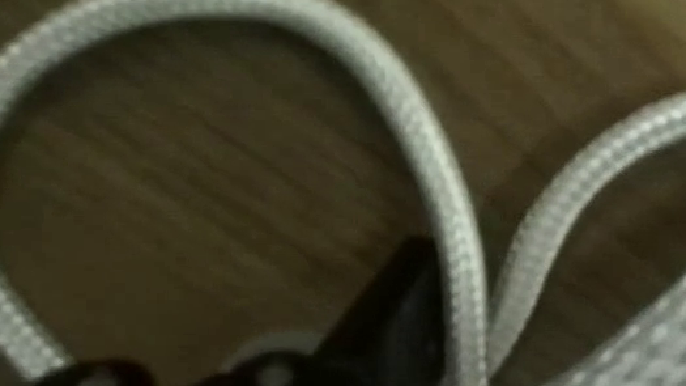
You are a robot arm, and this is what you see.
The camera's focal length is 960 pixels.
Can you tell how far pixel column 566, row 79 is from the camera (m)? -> 0.141 metres
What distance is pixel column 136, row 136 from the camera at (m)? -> 0.150 metres
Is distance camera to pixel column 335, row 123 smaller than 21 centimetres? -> yep
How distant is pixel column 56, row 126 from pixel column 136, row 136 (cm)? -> 1.1 centimetres
